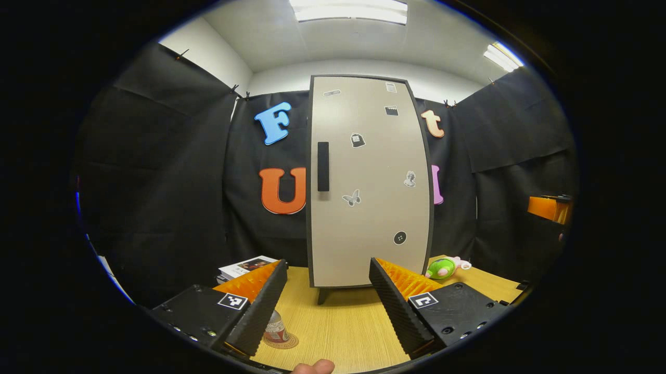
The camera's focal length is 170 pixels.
* **dark handle position in the image:** (x=323, y=166)
* **the surface at (x=385, y=70) distance from viewpoint:** 124.3 cm
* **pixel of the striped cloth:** Not in the image
* **tall beige cabinet (x, y):** (x=367, y=182)
